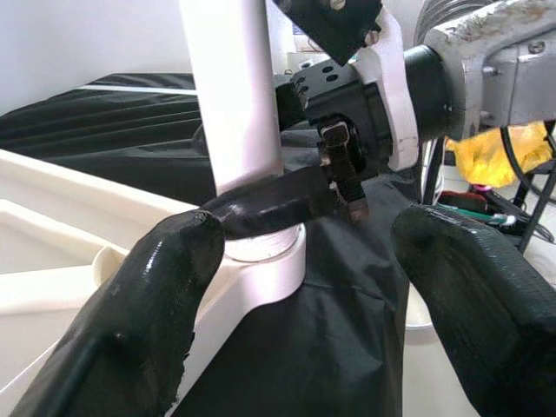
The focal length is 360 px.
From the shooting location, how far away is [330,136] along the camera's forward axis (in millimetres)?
151

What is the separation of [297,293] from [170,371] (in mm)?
189

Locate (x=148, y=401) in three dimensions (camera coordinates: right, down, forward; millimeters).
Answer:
(-24, 34, 63)

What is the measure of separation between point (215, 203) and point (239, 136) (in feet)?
0.112

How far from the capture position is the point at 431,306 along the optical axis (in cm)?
8.5

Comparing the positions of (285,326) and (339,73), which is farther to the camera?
(285,326)

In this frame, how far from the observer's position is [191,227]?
0.086 meters

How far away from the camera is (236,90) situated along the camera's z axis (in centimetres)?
15.1

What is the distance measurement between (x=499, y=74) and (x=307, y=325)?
0.171 metres

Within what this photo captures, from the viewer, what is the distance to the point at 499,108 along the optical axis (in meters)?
0.148

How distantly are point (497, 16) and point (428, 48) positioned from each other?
0.087 feet

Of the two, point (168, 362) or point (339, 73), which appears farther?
point (339, 73)

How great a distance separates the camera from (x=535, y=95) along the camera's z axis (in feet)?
0.470

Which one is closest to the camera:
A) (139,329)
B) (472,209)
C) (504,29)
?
(139,329)

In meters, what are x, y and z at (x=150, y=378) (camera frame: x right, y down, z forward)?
(-0.023, 0.030, 0.062)

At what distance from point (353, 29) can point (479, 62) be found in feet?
0.178

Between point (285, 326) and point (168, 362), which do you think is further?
point (285, 326)

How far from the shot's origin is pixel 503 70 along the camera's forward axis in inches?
5.50

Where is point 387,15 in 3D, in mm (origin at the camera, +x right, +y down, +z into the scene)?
(39, -71, 130)

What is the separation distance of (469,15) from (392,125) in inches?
2.18

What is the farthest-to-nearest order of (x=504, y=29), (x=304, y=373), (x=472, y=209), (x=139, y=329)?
(x=472, y=209)
(x=304, y=373)
(x=504, y=29)
(x=139, y=329)

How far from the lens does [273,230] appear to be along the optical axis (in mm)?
171

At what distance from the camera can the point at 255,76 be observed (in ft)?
0.491
